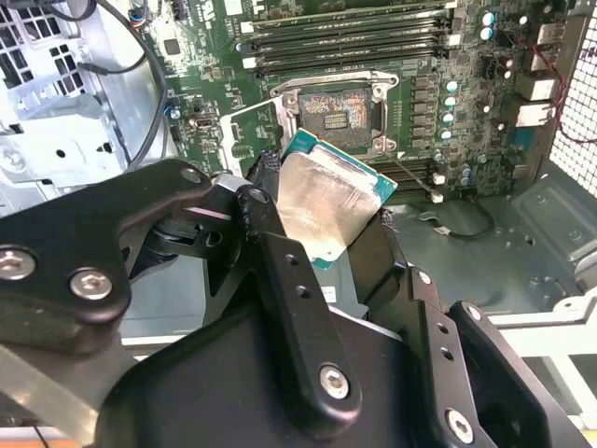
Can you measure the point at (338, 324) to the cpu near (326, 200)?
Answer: 6.7cm
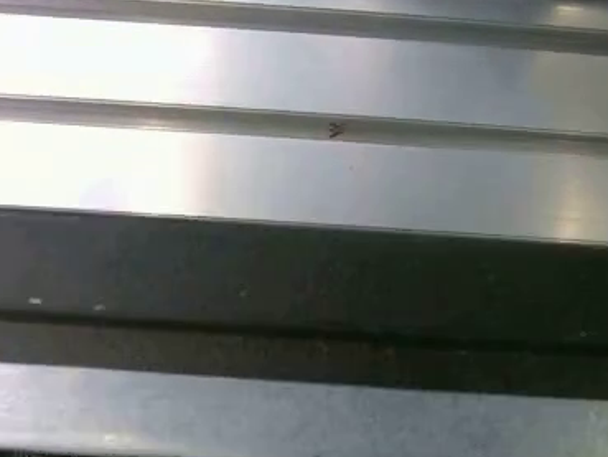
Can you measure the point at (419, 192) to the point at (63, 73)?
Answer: 13.4cm
